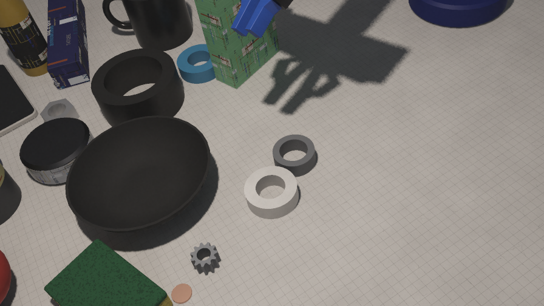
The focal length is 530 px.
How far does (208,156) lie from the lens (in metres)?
0.577

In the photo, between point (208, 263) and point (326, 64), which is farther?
point (326, 64)

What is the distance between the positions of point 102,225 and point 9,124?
0.843 ft

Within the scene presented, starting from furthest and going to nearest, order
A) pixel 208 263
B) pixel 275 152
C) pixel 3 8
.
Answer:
pixel 3 8 > pixel 275 152 > pixel 208 263

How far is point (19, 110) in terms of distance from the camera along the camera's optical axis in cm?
72.3

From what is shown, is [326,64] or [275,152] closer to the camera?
[275,152]

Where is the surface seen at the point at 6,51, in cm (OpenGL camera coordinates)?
(-41.5, 15.8, -83.4)

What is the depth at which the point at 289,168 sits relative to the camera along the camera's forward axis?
58.5 centimetres

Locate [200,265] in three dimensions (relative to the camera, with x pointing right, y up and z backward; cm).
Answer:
(-7.0, -11.0, -52.2)

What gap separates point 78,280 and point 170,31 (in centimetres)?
38.8

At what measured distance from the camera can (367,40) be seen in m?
0.734

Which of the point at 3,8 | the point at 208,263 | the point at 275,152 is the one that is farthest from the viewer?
the point at 3,8

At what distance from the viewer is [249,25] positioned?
52.1 centimetres

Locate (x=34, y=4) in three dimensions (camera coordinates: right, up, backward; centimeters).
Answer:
(-40.8, 25.6, -91.8)

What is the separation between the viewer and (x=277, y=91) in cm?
69.1

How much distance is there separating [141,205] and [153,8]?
289 mm

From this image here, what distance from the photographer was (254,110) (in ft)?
2.210

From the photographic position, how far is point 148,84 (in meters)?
0.735

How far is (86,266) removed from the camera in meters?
0.524

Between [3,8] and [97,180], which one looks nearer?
[97,180]

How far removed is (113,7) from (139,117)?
0.331m

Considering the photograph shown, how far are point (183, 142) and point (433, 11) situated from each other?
0.381m

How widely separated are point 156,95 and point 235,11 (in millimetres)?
139
